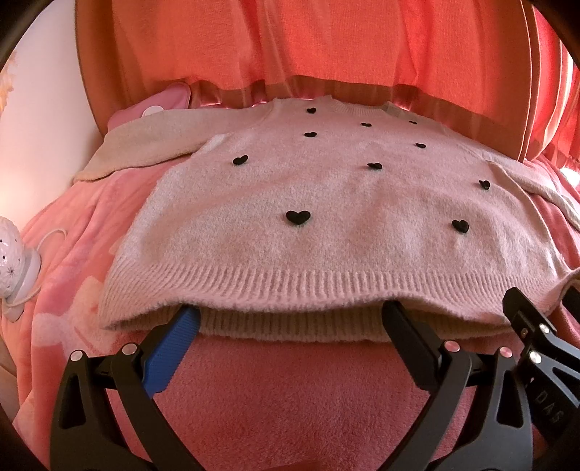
Query: The sweater at (308, 203) nearer to the lens than the spot at (153, 355)? Return a boolean.
Result: False
Query: Which of the two, the spot at (326, 158) or the ribbed hem at (290, 283), is further from the camera?
Result: spot at (326, 158)
Query: Report the depth value at the spot at (131, 106). Measure in inches.
Result: 14.7
